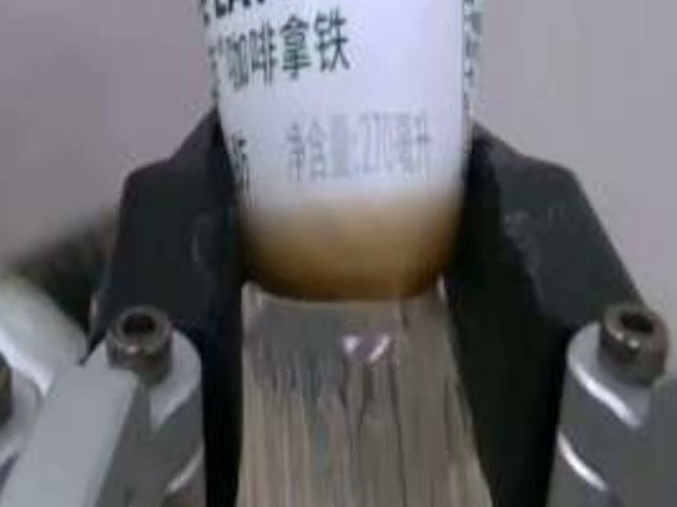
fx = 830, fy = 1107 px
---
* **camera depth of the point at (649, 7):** 0.713 m.
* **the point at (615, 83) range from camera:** 0.767 m.
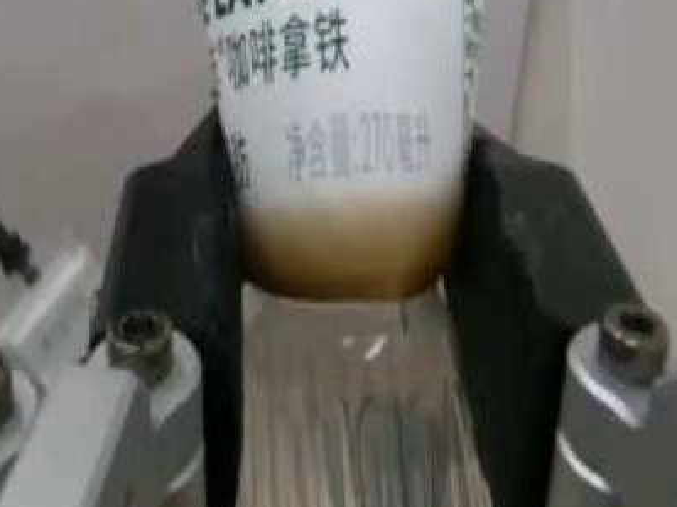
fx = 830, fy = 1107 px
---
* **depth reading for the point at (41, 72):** 0.734 m.
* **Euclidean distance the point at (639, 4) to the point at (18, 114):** 0.597 m.
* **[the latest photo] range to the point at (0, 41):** 0.703 m.
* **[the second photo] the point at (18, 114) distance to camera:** 0.741 m.
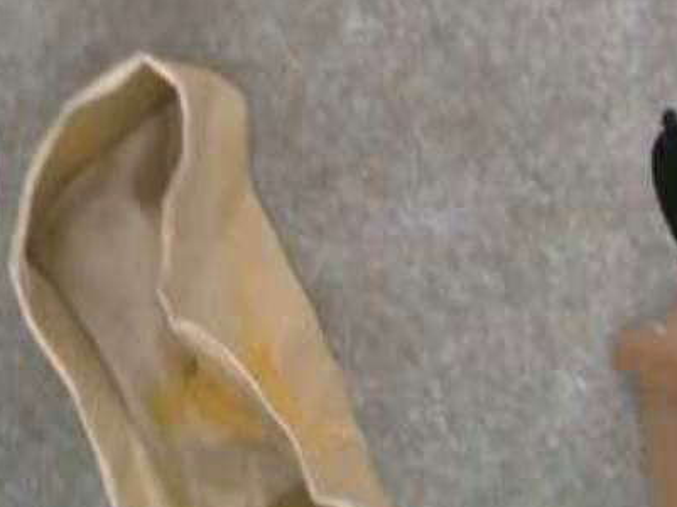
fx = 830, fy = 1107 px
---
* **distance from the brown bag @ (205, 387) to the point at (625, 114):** 0.245 m.
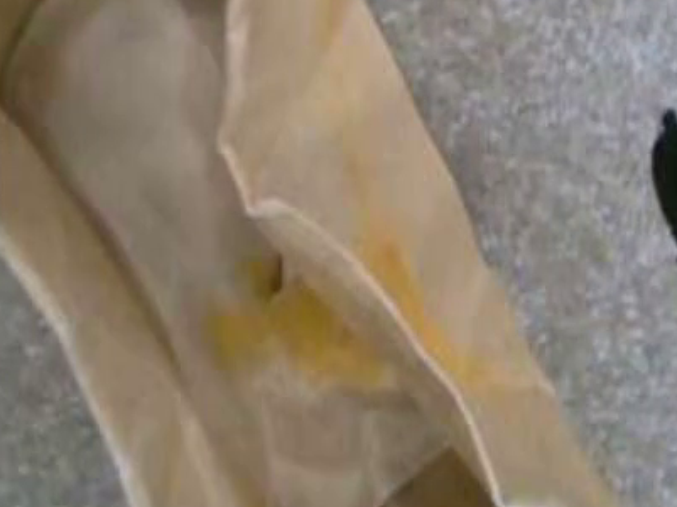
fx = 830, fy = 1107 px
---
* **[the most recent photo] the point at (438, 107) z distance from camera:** 0.231 m.
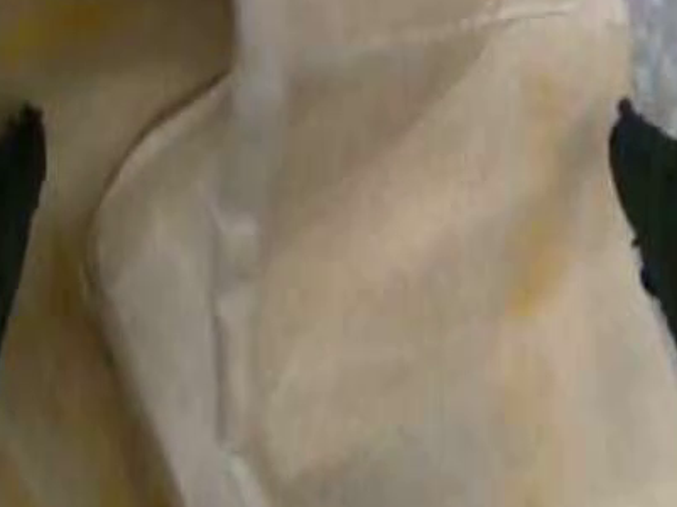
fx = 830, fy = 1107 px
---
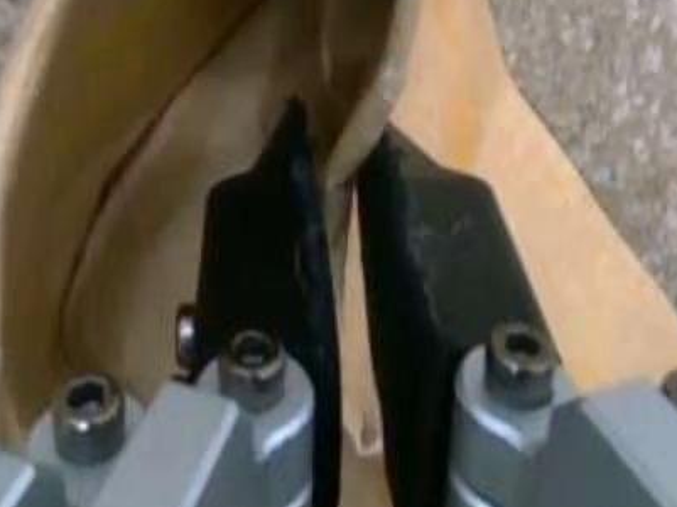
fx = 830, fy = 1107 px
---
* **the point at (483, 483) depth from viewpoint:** 0.095 m.
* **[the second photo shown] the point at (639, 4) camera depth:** 0.811 m.
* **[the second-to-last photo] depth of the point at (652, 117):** 0.197 m.
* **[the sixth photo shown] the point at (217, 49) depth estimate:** 0.156 m.
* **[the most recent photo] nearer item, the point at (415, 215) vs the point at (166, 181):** The point at (415, 215).
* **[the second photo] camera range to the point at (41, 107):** 0.749 m.
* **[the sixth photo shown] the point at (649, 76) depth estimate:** 0.184 m.
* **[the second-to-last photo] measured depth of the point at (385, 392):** 0.177 m.
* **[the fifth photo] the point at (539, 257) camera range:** 0.177 m.
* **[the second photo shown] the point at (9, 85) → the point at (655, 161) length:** 0.626 m.
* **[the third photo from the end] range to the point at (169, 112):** 0.198 m.
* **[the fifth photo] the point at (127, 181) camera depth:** 0.155 m.
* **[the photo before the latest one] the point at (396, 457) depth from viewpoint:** 0.177 m.
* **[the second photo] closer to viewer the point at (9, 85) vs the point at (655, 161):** The point at (9, 85).
